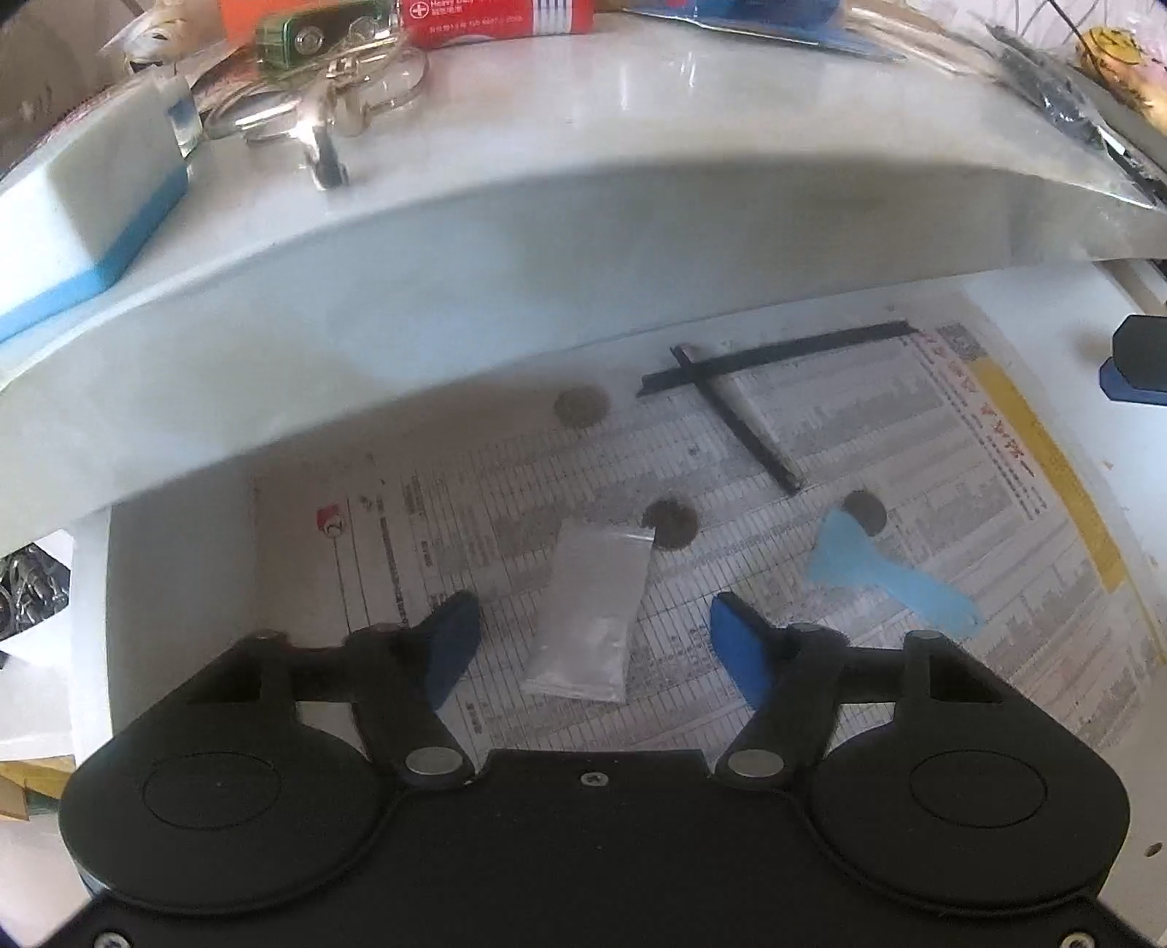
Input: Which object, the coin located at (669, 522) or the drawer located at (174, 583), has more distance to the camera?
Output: The coin
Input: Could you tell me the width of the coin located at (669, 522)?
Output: Approximately 0.7 in
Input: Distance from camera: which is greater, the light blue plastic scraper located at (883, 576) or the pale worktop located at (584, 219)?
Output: The light blue plastic scraper
